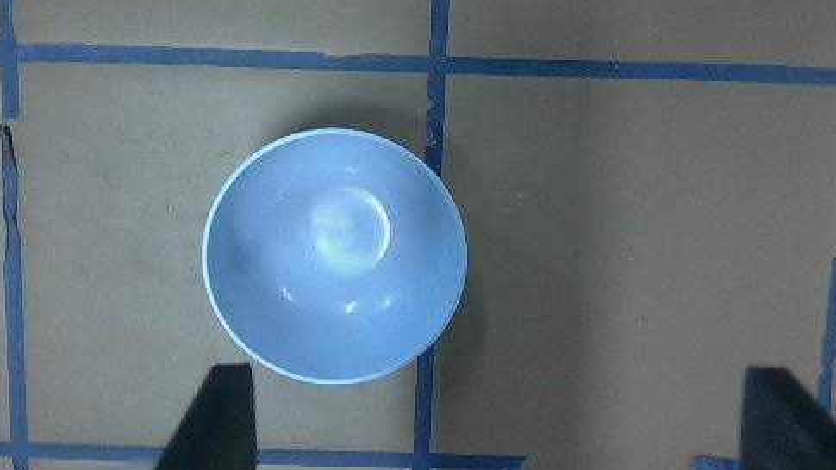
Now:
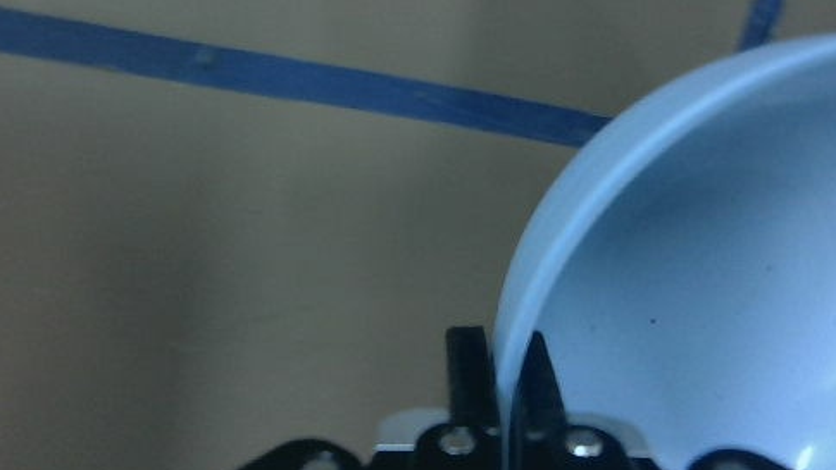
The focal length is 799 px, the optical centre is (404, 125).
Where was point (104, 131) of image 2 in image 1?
[582, 103]
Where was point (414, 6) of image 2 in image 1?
[707, 29]
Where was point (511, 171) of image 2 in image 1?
[765, 99]
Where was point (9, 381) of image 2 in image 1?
[550, 220]
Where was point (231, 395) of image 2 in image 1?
[646, 221]
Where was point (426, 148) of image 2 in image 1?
[722, 93]
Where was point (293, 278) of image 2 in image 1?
[668, 161]
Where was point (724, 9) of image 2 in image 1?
out of view
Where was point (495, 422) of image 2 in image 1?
on the gripper
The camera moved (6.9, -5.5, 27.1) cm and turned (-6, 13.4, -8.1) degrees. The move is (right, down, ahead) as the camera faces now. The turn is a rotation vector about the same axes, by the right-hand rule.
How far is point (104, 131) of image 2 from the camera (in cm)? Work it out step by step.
In image 1: (582, 103)
Lens distortion: small
Without the rotation = (582, 103) rotated by (6, -13.4, 8.1) degrees = (400, 32)
Disparity in x = 400 - 104 = 296 px
Pixels from centre = 400 - 404 = -4 px
Depth = (focal length * move right - pixels from centre * move ahead) / disparity = (799 * 6.9 - (-4) * 27.1) / 296 = (5513.1 - (-108.4)) / 296 = 5621.5 / 296 = 19.0 cm
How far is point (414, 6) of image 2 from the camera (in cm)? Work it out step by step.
In image 1: (707, 29)
Lens distortion: small
Without the rotation = (707, 29) rotated by (6, -13.4, 8.1) degrees = (526, -20)
Disparity in x = 526 - 414 = 112 px
Pixels from centre = 526 - 404 = 122 px
Depth = (focal length * move right - pixels from centre * move ahead) / disparity = (799 * 6.9 - 122 * 27.1) / 112 = (5513.1 - 3306.2) / 112 = 2206.9 / 112 = 19.7 cm
